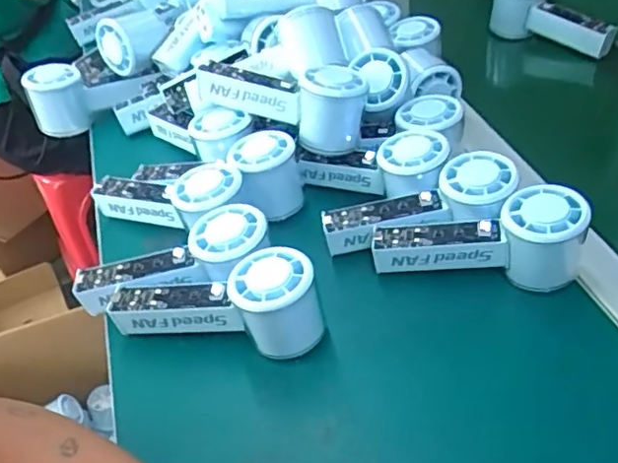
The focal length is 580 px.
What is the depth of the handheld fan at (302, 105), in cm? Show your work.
Endpoints: (199, 94), (367, 98)
True span: about 14.6 cm
Span in pixels = sqrt((367 - 199)^2 + (98 - 94)^2) = 168 px
Distance = focal length * true span / span in pixels = 580 * 14.6 / 168 = 50.4 cm
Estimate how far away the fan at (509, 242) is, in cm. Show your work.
Endpoints: (372, 237), (586, 237)
True span: about 15.7 cm
Span in pixels = 586 - 372 = 214 px
Distance = focal length * true span / span in pixels = 580 * 15.7 / 214 = 42.6 cm
